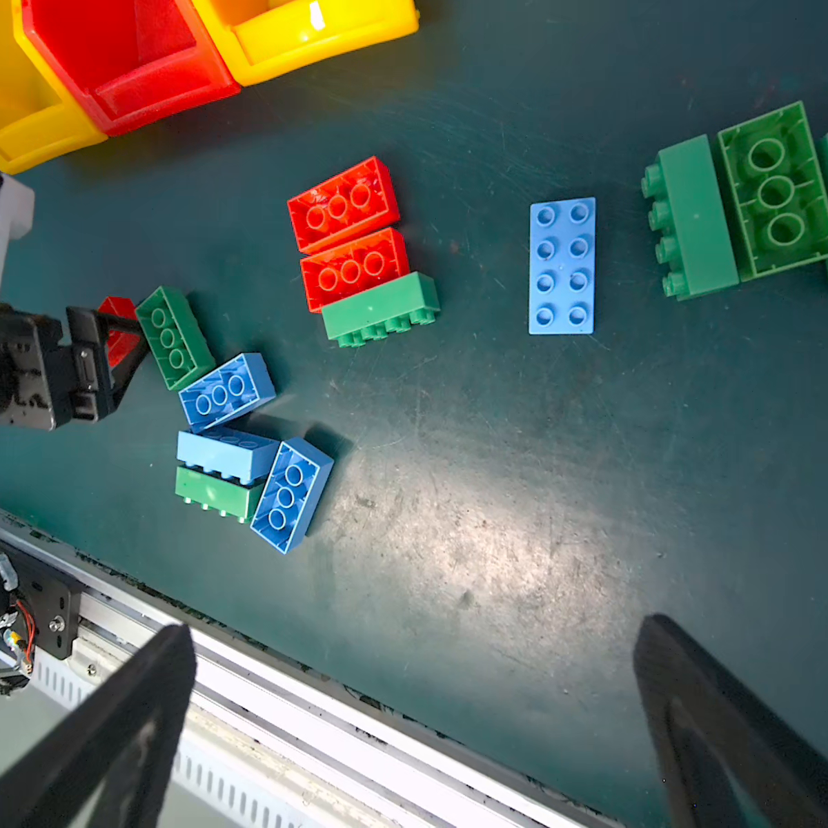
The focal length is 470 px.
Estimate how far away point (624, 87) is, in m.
0.240
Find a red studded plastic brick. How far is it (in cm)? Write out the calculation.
Location: (347, 208)
Edges: (332, 178), (354, 238)
Apparent span = √((354 − 332)² + (238 − 178)²) = 64 px
Real span ≈ 3.9 cm
Depth = focal length × real span / apparent span = 470 × 3.9 / 64 = 28.6 cm
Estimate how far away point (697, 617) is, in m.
0.240
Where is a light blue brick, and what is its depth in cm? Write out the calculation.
Location: (563, 222)
Edges: (529, 265), (594, 266)
Apparent span = √((594 − 529)² + (266 − 265)²) = 65 px
Real span ≈ 3.2 cm
Depth = focal length × real span / apparent span = 470 × 3.2 / 65 = 23.1 cm
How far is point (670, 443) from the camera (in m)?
0.241
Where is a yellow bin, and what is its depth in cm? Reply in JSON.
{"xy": [25, 125], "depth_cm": 34.0}
